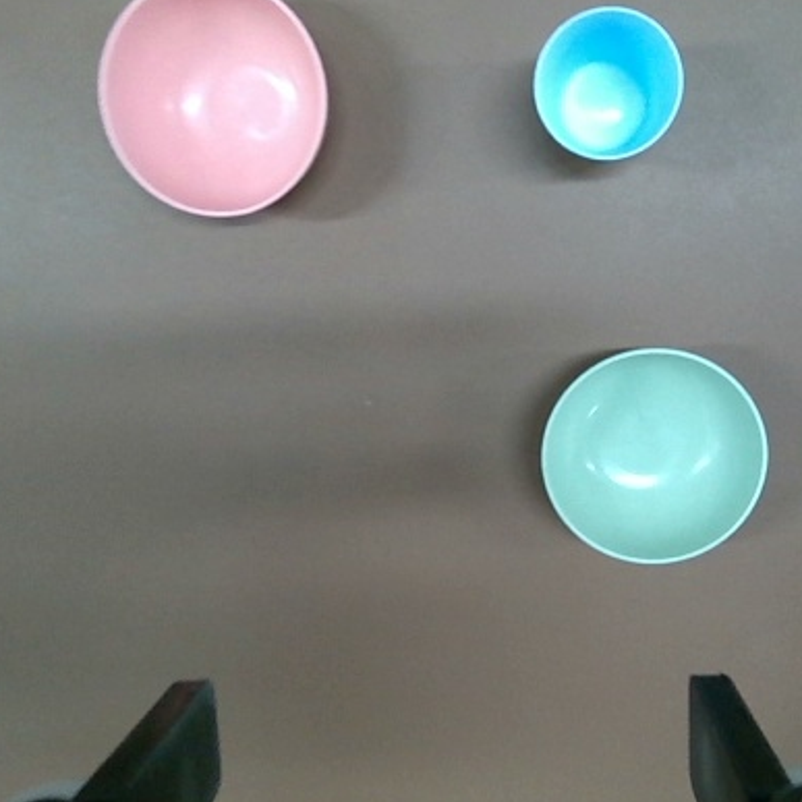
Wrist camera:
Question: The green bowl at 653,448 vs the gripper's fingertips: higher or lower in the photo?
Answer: In the photo, the green bowl at 653,448 appears higher than the gripper's fingertips.

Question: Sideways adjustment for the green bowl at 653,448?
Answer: About 4.3 inches right.

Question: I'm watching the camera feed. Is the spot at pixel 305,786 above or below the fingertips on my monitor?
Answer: The spot at pixel 305,786 appears below the fingertips in the image.

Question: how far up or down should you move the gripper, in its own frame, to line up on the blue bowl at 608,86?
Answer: Offset is 8.2 inches up.

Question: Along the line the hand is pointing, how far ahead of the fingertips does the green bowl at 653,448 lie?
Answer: Approx. 14.3 inches.

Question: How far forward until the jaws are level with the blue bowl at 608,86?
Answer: About 13.7 inches.

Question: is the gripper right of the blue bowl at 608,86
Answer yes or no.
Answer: no

